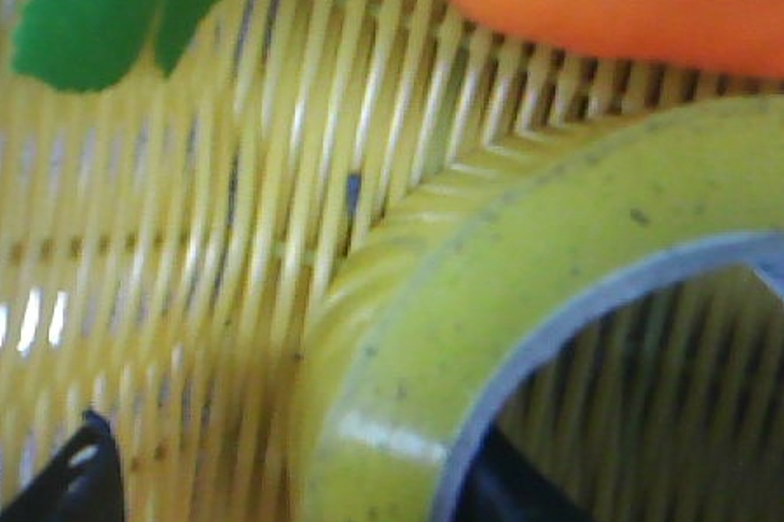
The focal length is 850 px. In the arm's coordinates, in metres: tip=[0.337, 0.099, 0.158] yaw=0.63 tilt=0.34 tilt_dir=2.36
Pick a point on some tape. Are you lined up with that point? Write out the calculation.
Tape: at (568, 224)
Where the gripper would land: (279, 481)
Offset right in the picture: about 0.034 m
Offset up in the picture: about 0.035 m
Picture right, in the arm's axes = (cos(yaw), sin(yaw)) = (cos(0.63), sin(0.63)) = (0.808, 0.589)
Picture up, in the arm's axes = (-sin(yaw), cos(yaw)) = (-0.589, 0.808)
Move = offset right * picture right + offset up * picture up = 0.034 * (0.808, 0.589) + 0.035 * (-0.589, 0.808) = (0.007, 0.048) m
Goal = tip + move = (0.337, 0.099) + (0.007, 0.048) = (0.344, 0.147) m
Length of the move = sqrt(0.007^2 + 0.048^2) = 0.049 m
Lined up (within 0.02 m)? 0.049 >= 0.02, so no
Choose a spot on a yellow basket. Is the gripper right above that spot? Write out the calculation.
Yellow basket: at (137, 241)
Where the gripper would land: (279, 481)
Offset right in the picture: about -0.022 m
Offset up in the picture: about 0.034 m
Picture right, in the arm's axes = (cos(yaw), sin(yaw)) = (cos(0.63), sin(0.63)) = (0.808, 0.589)
Picture up, in the arm's axes = (-sin(yaw), cos(yaw)) = (-0.589, 0.808)
Move = offset right * picture right + offset up * picture up = -0.022 * (0.808, 0.589) + 0.034 * (-0.589, 0.808) = (-0.038, 0.015) m
Goal = tip + move = (0.337, 0.099) + (-0.038, 0.015) = (0.299, 0.114) m
Length of the move = sqrt((-0.038)^2 + 0.015^2) = 0.041 m
Lined up (within 0.02 m)? 0.041 >= 0.02, so no
